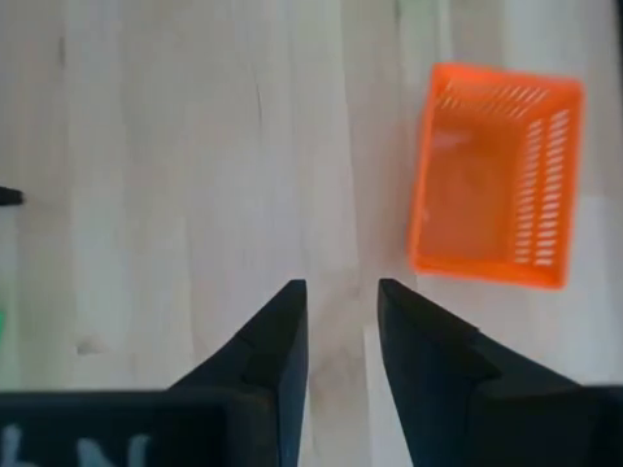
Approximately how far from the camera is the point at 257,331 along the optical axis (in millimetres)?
75

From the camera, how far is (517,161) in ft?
1.189

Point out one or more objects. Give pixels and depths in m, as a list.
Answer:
- orange basket (492, 175): 0.363 m

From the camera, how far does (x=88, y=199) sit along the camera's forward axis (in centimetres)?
33.6

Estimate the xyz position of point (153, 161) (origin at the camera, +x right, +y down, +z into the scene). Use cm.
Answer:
(-13.1, -6.0, 34.1)

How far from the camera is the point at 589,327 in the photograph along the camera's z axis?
364mm

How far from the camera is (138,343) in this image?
33.3 centimetres

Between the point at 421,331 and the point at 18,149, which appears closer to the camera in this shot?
the point at 421,331

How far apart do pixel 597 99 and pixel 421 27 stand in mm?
168

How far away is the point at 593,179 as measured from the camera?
1.213 ft

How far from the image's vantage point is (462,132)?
362 millimetres

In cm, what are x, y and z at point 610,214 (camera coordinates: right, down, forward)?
(26.0, -1.6, 37.0)

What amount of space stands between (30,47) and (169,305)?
24.8 centimetres

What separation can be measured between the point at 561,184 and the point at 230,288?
0.879 feet

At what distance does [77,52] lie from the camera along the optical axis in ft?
1.122

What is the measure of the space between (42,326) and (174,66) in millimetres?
240

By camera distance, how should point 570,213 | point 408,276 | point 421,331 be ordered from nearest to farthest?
1. point 421,331
2. point 570,213
3. point 408,276

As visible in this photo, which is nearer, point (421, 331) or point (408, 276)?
point (421, 331)
